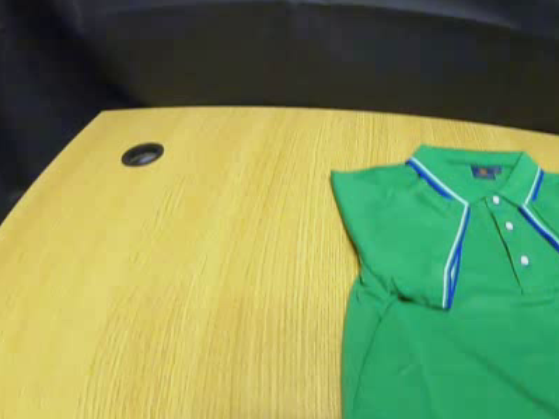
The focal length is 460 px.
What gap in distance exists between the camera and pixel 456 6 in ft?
1.61

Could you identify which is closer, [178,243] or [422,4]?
[178,243]

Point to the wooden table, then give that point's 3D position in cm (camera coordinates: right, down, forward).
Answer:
[152,359], at (-10.2, 11.3, 30.6)

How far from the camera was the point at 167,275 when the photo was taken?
37.7 cm

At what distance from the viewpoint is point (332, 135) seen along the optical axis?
1.885ft

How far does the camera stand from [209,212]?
449mm

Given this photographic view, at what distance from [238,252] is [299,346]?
0.12m

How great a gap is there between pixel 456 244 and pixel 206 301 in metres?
0.22

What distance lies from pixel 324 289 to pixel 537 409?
0.19 meters

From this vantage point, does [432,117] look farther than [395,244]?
Yes

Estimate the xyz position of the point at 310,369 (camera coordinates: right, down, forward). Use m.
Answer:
(0.016, 0.121, 0.289)

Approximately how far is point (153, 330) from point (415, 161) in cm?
34.7

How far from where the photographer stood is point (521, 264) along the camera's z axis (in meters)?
0.35

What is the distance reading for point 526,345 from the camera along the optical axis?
0.912ft

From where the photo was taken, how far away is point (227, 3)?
0.54 meters

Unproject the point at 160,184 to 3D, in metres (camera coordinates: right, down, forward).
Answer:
(-0.138, -0.035, 0.499)

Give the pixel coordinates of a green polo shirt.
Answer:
(502, 331)

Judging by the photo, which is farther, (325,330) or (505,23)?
(505,23)

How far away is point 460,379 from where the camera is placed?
26.4cm
